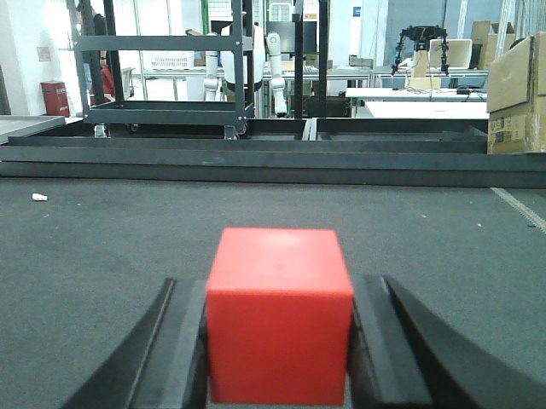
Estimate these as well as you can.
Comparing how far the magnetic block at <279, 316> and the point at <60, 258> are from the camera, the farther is the point at <60, 258>.
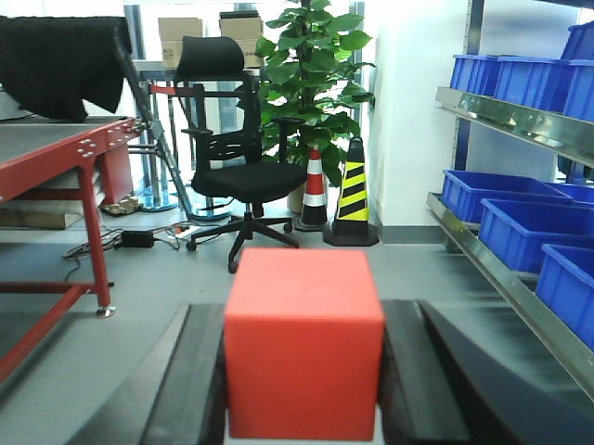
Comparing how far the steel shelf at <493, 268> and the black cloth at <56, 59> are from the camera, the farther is the black cloth.
